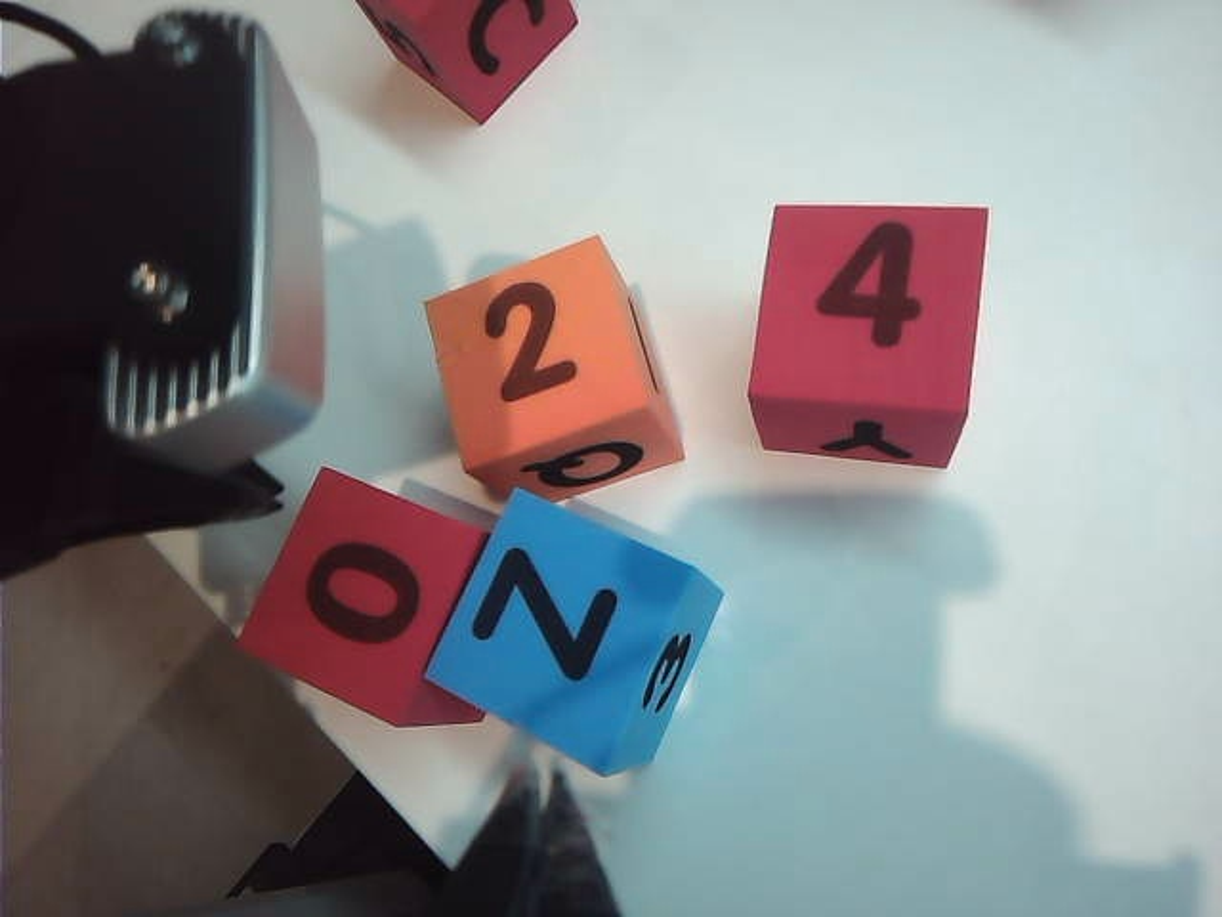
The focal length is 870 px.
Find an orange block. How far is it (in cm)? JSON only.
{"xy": [558, 402], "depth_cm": 21.6}
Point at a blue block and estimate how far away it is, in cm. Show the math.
Pixel: (579, 625)
Edge pixels: (531, 731), (623, 538)
Span in the image = √((623 - 531)² + (731 - 538)²) = 214 px
Physical span ≈ 4.8 cm
Distance from the camera = focal length × physical span / span in the image = 870 × 4.8 / 214 = 19.5 cm
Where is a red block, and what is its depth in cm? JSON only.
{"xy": [472, 48], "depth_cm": 28.1}
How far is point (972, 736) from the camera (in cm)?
21.9
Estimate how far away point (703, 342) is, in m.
0.27
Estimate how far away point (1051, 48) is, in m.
0.26
